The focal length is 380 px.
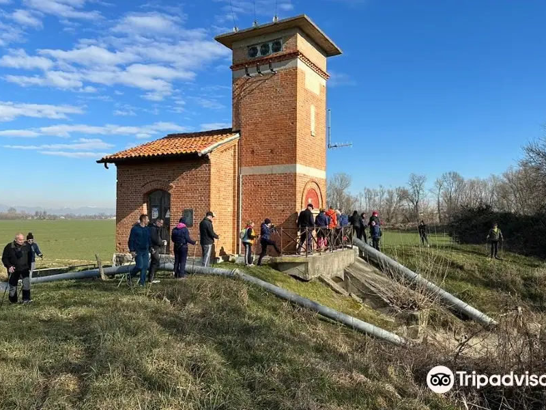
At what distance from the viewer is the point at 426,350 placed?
6.55 m

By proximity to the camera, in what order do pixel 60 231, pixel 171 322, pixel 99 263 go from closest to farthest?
pixel 171 322, pixel 99 263, pixel 60 231

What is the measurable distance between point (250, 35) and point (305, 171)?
17.0 feet

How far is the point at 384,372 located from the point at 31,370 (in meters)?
4.80

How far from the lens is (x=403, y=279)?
10.7 meters

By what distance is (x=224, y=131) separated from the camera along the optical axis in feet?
48.1

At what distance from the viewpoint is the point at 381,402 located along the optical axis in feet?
15.8

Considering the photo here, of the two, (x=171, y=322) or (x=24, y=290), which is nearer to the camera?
(x=171, y=322)

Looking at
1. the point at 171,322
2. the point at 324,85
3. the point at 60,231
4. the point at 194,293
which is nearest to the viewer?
the point at 171,322

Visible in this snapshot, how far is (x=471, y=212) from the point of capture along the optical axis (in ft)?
87.7

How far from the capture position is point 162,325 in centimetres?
655

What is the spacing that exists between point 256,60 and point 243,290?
8462 mm

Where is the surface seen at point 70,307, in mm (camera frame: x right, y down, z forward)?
(-3969, 2000, 7543)

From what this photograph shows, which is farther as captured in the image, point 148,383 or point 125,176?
point 125,176

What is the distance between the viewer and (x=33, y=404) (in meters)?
4.09

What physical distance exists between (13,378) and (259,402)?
2.89 metres

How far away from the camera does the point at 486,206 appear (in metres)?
26.5

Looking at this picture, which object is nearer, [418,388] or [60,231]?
[418,388]

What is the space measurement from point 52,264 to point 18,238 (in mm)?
11497

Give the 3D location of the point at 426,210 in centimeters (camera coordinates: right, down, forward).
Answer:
(2485, 83, 6241)

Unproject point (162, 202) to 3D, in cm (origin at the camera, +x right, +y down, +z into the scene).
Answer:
(-388, -8, 1345)

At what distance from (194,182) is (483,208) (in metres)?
22.0

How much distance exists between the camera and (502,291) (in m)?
14.4
